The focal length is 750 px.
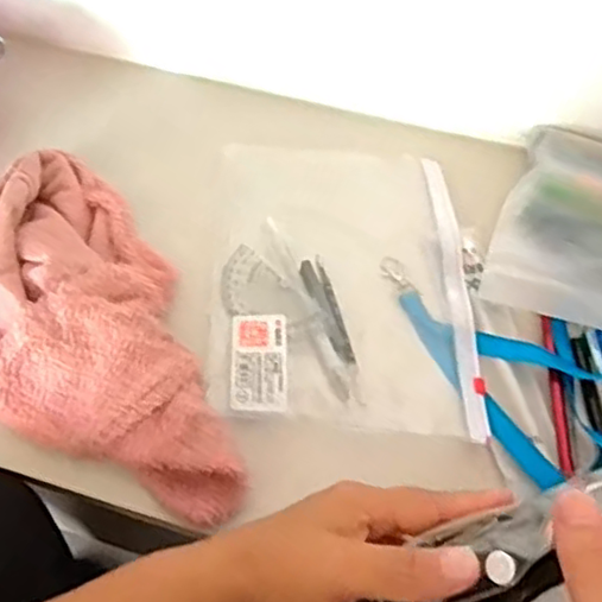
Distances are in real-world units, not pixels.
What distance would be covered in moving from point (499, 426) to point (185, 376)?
19.8cm

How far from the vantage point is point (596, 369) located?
52.3cm

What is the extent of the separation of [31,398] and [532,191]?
381 millimetres

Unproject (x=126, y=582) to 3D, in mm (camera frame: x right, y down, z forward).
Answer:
(-80, 126, 350)

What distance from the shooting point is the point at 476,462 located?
50.6cm

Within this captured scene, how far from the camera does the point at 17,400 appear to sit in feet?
1.510

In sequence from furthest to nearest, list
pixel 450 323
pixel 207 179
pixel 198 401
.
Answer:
pixel 207 179, pixel 450 323, pixel 198 401

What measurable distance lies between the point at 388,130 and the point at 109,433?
13.81 inches

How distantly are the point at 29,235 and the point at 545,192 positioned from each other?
0.371m

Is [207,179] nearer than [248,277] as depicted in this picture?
No

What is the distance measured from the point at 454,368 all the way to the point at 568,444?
0.258 feet

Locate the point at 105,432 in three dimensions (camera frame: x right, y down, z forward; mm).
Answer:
(-117, 78, 445)

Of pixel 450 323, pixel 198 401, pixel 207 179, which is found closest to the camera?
pixel 198 401

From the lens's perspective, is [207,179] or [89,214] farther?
[207,179]

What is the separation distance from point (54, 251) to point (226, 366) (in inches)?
5.35

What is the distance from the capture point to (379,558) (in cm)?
34.2

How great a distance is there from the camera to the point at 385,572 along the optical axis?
34.0 cm

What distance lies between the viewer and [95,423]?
1.469ft

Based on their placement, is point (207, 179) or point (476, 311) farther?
point (207, 179)

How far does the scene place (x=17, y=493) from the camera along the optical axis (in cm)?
46.5

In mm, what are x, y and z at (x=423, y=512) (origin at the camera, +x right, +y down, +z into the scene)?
(57, 101, 388)

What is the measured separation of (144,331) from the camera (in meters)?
0.463

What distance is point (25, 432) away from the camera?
46.4 centimetres
